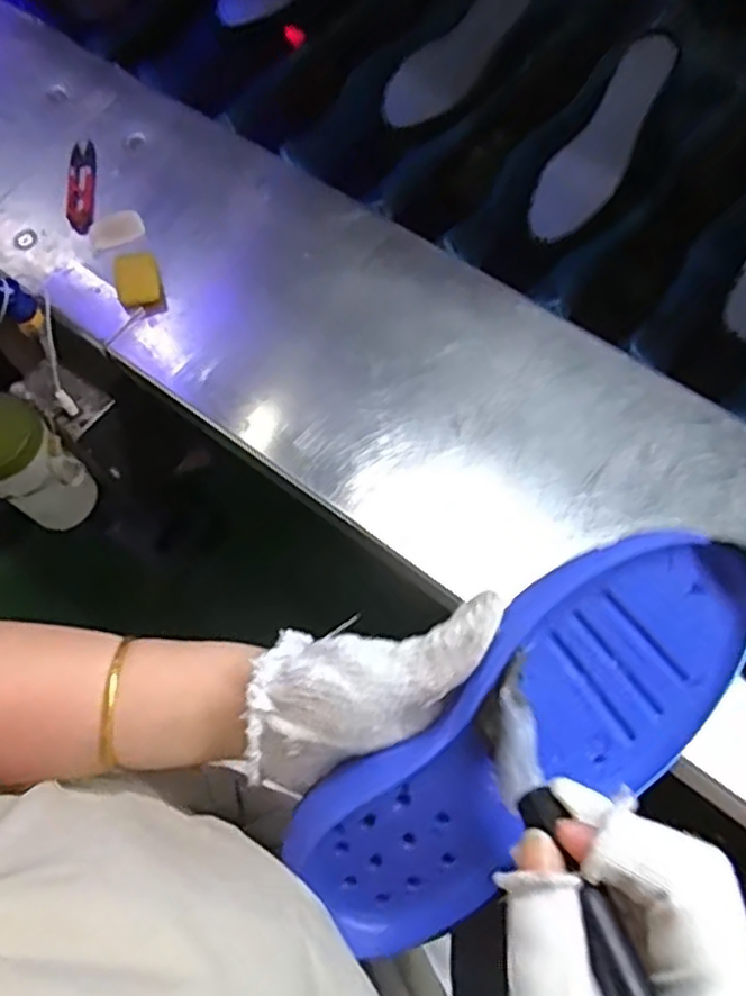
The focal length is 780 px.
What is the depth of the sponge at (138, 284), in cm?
65.4
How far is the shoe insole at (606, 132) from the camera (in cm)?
70.1
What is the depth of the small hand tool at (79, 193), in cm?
70.2
